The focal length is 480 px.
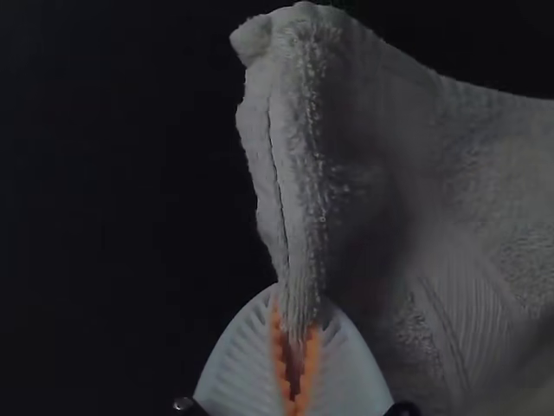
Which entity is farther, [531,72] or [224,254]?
[531,72]

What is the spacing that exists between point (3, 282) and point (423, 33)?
0.238 metres

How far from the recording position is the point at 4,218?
0.173m

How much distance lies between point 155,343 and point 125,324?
1.4 cm

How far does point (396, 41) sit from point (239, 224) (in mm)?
120

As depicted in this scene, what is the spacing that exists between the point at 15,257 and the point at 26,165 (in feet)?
0.136

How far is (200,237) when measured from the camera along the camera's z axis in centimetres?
18.5

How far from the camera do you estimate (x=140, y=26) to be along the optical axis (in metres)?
0.203

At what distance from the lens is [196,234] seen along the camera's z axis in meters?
0.185

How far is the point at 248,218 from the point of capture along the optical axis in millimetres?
190

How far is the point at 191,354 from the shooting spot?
6.86 inches

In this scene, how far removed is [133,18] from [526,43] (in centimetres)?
22.3

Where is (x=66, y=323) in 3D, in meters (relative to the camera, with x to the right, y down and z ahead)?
(-0.094, 0.043, 0.168)

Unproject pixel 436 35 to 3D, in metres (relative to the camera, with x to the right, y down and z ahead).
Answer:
(0.073, -0.096, 0.228)

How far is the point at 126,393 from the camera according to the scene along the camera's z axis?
16.6 centimetres

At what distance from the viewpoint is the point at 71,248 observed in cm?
17.6

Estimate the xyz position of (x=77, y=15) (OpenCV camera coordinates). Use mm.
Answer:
(-114, -104, 201)

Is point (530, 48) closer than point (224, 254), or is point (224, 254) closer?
point (224, 254)

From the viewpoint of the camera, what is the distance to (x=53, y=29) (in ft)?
0.646

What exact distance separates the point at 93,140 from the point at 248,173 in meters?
0.070

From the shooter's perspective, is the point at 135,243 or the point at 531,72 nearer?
the point at 135,243
